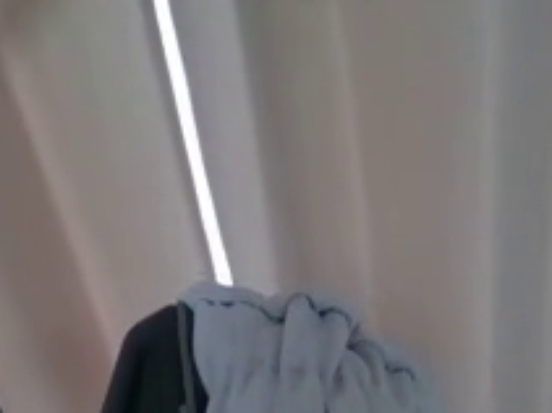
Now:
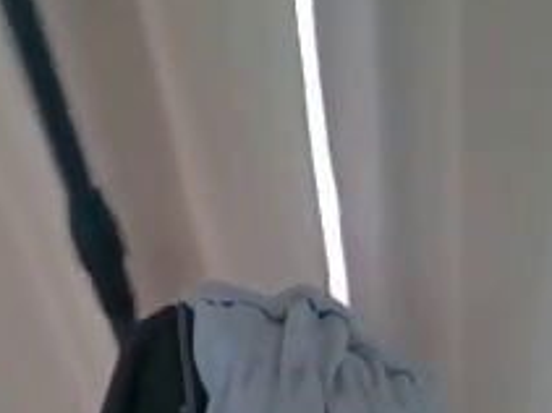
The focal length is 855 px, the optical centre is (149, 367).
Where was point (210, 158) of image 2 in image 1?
[103, 251]
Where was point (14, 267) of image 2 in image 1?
out of view
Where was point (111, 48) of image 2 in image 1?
out of view
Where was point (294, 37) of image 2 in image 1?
[173, 131]
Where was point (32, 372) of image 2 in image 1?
out of view
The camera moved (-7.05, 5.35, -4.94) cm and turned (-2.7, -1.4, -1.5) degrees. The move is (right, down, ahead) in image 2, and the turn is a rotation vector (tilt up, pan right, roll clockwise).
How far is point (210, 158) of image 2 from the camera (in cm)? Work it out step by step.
Match in image 1: (103, 251)
Lens distortion: small
Corrected for the turn = (103, 251) rotated by (2.7, 1.4, 1.5) degrees = (127, 209)
Shift in x = 127 − 210 = -83 px
Pixels from centre = 127 − 149 = -22 px
Depth = (focal length × move right − pixels from centre × move ahead) ÷ shift = (855 × (-7.05) − (-22) × (-4.94)) ÷ (-83) = (-6027.75 − 108.68) ÷ (-83) = -6136.43 ÷ (-83) = 73.9 cm
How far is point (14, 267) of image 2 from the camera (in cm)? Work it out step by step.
Match in image 1: out of view, so can't triangulate
Estimated depth ≈ 83.1 cm
